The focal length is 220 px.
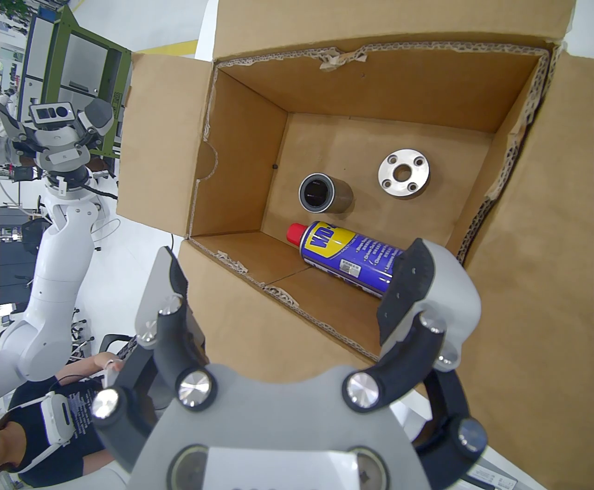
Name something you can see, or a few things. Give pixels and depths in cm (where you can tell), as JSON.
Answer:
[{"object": "round metal flange", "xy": [403, 173], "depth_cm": 28.5}, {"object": "dark short cylinder", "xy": [326, 192]}]

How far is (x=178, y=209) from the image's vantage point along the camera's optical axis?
0.304 m

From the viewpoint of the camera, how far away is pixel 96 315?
276.0 centimetres

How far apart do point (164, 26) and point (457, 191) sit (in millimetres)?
2644

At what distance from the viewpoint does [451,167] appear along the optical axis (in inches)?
10.10

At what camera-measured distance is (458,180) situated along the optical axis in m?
0.254

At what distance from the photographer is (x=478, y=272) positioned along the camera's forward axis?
0.417 ft

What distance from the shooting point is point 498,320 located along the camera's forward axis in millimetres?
122

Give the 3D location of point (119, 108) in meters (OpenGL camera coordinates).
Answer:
(-1.141, 0.841, -1.378)

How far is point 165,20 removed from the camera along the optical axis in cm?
173.9

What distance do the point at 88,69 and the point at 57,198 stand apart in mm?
1689

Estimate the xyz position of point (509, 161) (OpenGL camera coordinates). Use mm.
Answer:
(126, 43, -118)

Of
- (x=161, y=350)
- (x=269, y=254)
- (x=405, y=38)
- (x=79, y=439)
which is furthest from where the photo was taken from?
(x=79, y=439)

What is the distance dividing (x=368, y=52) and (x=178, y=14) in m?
2.432

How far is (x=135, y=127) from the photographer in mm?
289

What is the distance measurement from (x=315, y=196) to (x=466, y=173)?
7.27 inches

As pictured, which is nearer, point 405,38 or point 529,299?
point 529,299

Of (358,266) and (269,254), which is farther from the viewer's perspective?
(269,254)
